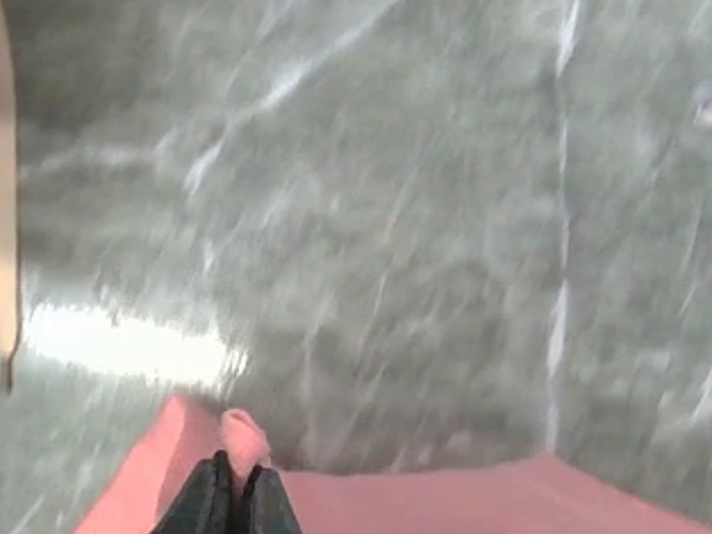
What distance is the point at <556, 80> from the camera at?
approximately 0.347 m
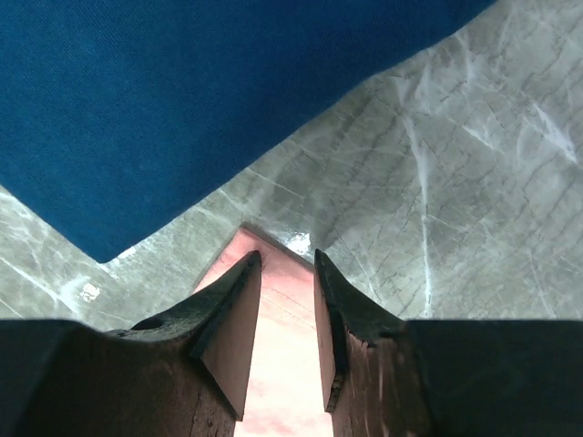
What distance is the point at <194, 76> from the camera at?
approximately 0.091 m
